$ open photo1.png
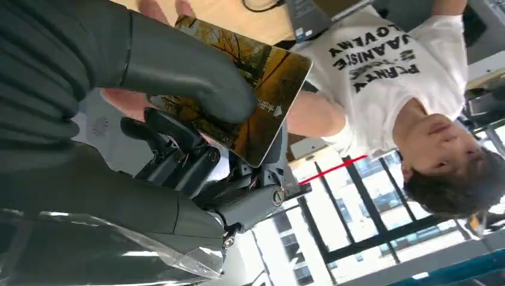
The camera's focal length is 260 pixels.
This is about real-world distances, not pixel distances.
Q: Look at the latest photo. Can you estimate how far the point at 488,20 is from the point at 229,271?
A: Around 4.47 meters.
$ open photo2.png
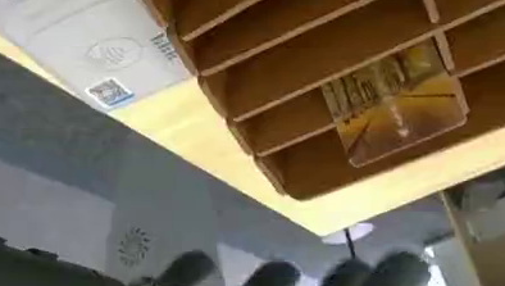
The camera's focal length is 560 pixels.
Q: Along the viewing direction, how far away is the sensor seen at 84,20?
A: Around 0.30 meters.
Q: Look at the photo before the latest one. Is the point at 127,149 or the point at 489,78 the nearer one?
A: The point at 127,149.
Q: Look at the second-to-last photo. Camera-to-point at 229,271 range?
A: Around 4.28 meters.
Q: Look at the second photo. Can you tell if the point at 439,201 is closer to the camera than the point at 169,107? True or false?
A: False.
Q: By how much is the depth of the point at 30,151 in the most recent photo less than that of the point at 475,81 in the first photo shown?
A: 0.36 meters.
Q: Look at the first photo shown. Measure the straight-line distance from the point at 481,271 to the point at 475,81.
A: Around 2.33 meters.
